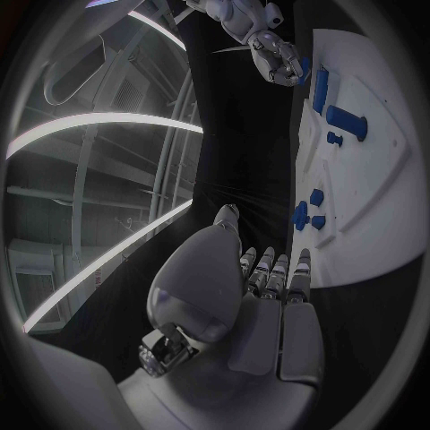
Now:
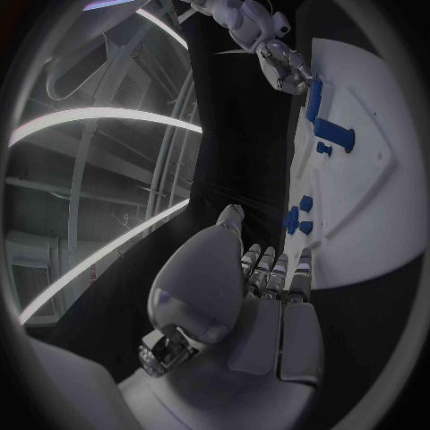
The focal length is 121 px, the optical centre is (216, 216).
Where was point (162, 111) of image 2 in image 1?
[162, 113]
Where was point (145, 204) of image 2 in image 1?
[148, 207]
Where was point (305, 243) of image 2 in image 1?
[316, 238]
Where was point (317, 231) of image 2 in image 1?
[330, 225]
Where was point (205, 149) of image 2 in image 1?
[207, 149]
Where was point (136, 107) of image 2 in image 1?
[136, 110]
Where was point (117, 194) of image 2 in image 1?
[120, 198]
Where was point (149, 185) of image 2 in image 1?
[151, 188]
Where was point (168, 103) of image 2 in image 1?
[168, 105]
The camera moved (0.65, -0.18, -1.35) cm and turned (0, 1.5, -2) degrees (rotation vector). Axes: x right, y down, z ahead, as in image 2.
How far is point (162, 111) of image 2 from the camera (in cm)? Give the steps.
Match in image 1: (162, 113)
Lens distortion: too large to triangulate
Depth by eye ≈ 230.0 cm
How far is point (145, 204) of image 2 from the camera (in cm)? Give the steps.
Match in image 1: (148, 207)
Lens distortion: too large to triangulate
Depth by eye ≈ 251.2 cm
